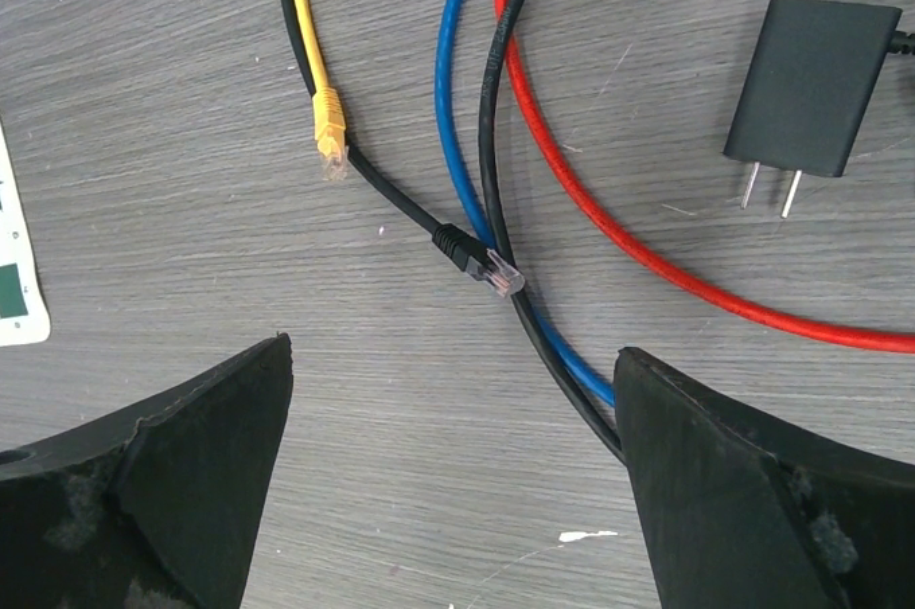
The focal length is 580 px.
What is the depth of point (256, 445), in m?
0.124
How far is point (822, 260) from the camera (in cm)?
20.1
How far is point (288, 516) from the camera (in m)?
0.330
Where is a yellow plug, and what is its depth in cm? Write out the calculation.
Pixel: (326, 101)
Edges: (327, 87), (334, 179)
Size in the image = √((334 - 327)² + (179 - 87)²) = 92 px
Actual size ≈ 4.2 cm
Distance from the camera = focal length × actual size / size in the image = 580 × 4.2 / 92 = 26.5 cm
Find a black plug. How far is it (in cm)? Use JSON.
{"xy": [825, 38], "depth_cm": 17.0}
